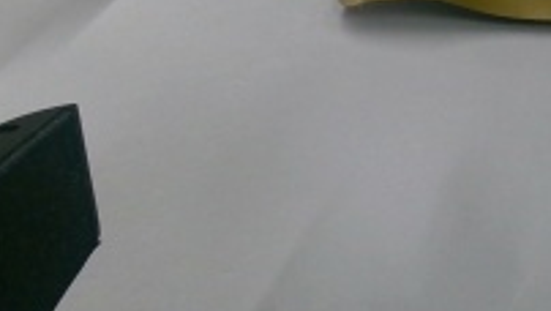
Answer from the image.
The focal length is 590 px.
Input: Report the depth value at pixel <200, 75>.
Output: 19.0 centimetres, roughly.
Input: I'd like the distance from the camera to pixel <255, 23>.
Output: Somewhere near 20.0 centimetres.
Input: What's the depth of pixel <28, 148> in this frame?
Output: It's roughly 8.1 centimetres from the lens.
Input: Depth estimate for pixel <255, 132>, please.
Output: 17.5 centimetres or so.
